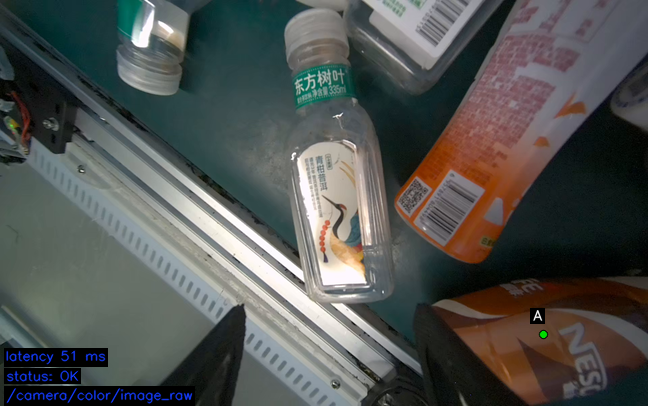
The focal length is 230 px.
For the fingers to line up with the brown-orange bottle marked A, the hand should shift 12 centimeters right.
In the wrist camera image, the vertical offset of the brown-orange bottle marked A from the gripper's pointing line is 4 centimeters down.
